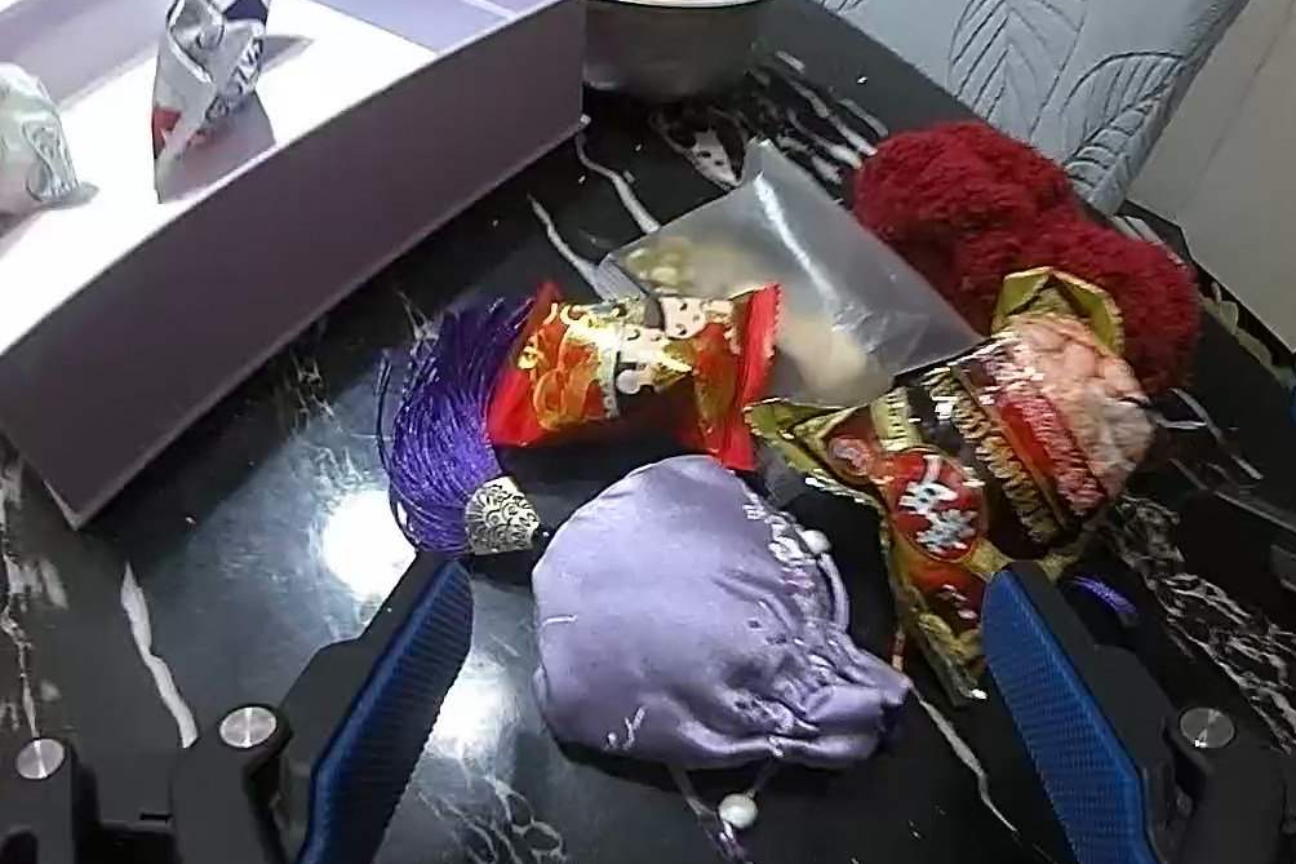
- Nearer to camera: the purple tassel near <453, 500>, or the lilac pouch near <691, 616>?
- The lilac pouch
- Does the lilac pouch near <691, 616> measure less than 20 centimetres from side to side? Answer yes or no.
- Yes
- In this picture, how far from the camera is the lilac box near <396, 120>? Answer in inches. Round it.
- ~8 inches
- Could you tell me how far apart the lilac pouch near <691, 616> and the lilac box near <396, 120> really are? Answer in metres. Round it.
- ~0.15 metres
